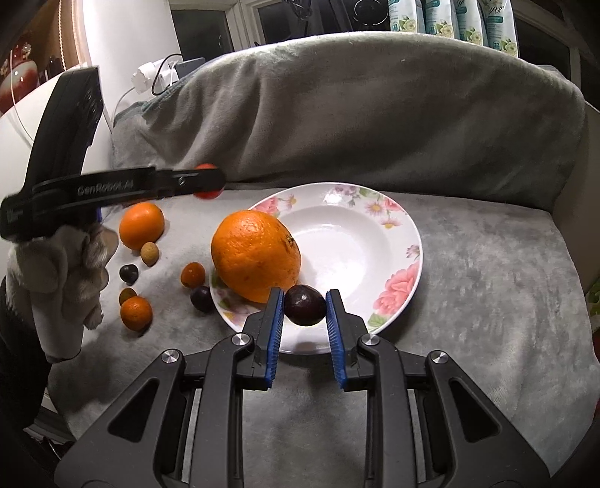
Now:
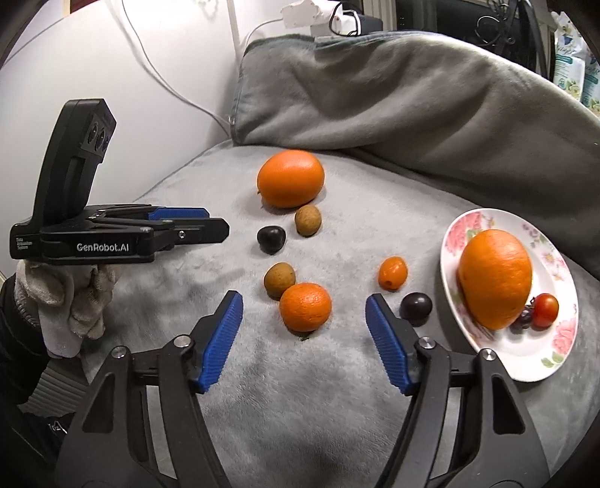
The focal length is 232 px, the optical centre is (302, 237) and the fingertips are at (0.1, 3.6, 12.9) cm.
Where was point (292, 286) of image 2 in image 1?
[125, 301]
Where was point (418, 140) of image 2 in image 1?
[231, 155]
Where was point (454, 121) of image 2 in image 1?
[247, 126]
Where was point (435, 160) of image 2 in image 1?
[246, 166]
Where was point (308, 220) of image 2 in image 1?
[145, 253]
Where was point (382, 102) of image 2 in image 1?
[197, 136]
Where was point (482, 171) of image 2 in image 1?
[285, 157]
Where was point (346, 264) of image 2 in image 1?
[169, 278]
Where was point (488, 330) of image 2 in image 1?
[260, 304]
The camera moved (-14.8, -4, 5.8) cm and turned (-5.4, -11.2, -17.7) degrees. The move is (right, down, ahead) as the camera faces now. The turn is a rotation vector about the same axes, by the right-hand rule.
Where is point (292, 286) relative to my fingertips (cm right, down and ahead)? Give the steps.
In image 1: (125, 301)
Lens distortion: too large to triangulate
Depth ~ 16.2 cm
Right of the camera = (x - centre x) * depth / focal length = (292 - 302) * 16.2 / 232 = -0.7 cm
Down from the camera = (y - centre y) * depth / focal length = (286 - 237) * 16.2 / 232 = 3.4 cm
Offset = (right, down, depth) - fingertips = (-0.7, 3.4, 16.2) - (0.1, 3.6, 12.9) = (-0.8, -0.2, 3.3) cm
If I closed now, would that point be between the fingertips? no
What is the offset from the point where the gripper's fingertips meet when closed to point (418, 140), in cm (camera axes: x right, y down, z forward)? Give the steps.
In image 1: (231, 155)
Lens distortion: too large to triangulate
Depth ~ 24.6 cm
Right of the camera ~ 14.6 cm
Down from the camera ~ -12.1 cm
Offset = (right, down, depth) - fingertips = (14.6, -12.1, 24.6) - (0.1, 3.6, 12.9) = (14.5, -15.7, 11.7) cm
If I closed now, would that point be between the fingertips? no
